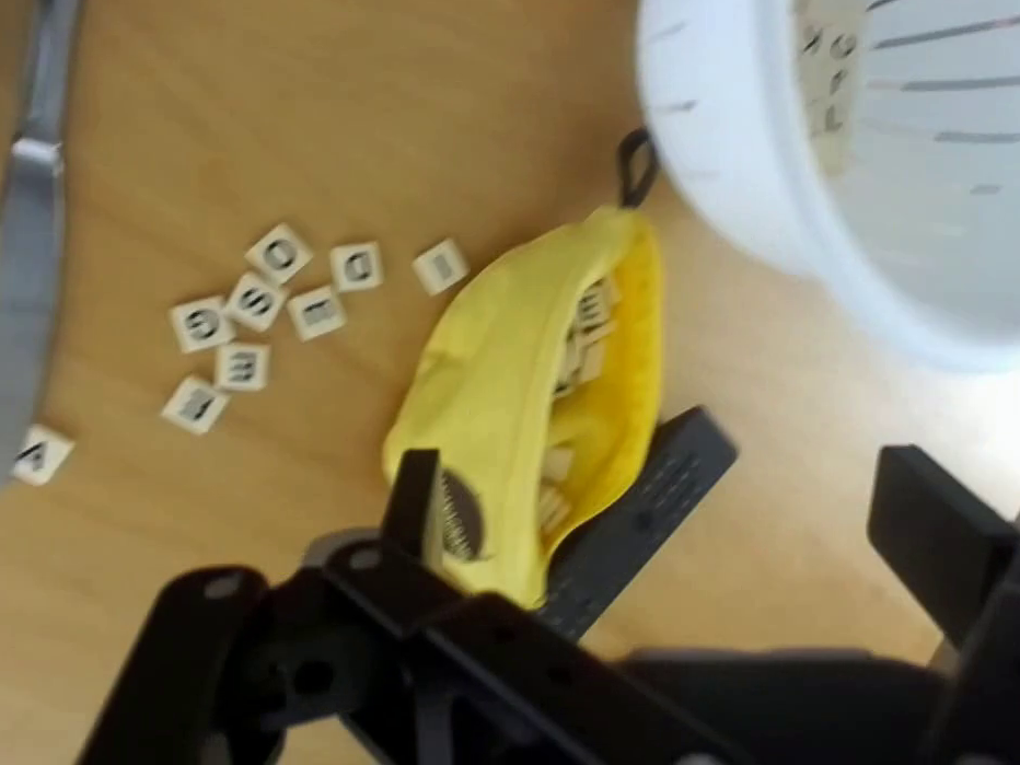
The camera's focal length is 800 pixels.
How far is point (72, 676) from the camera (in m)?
0.33
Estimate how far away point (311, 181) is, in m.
0.33
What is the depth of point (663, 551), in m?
0.45
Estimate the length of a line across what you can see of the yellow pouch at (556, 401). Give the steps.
Actual size: about 11.7 cm
Edges: (425, 346), (650, 442)
Size in pixels = sqrt((650 - 425)^2 + (442 - 346)^2) = 245 px
